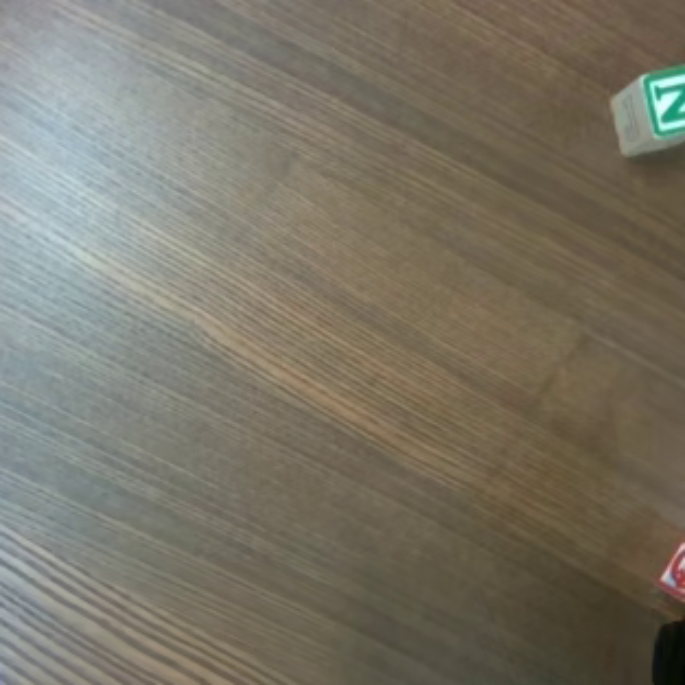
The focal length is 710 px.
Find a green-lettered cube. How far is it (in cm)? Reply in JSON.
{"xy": [664, 112], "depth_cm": 32.1}
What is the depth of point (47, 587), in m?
0.333
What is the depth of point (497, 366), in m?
0.349
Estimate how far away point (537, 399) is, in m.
0.351
